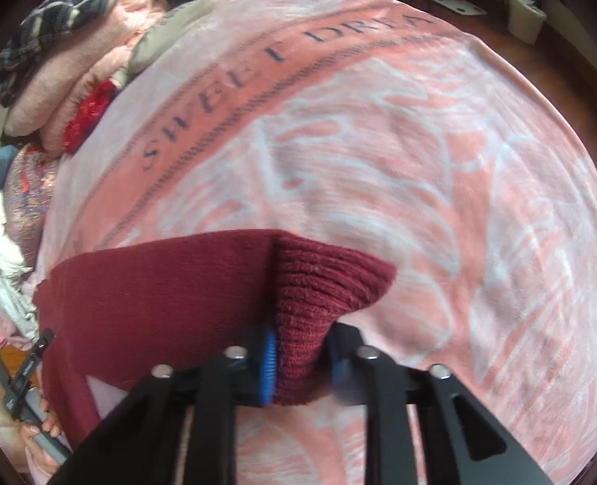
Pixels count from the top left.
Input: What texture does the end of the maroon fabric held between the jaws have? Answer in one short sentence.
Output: It has a ribbed knit texture.
Input: In this picture, how far from the camera is the pink blanket @ 417,168?
Output: 0.124 m
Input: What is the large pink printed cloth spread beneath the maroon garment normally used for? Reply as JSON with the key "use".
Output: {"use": "covering a bed"}
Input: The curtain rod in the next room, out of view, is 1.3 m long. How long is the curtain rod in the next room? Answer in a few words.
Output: 1.3 m long
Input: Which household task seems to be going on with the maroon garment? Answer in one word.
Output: Folding
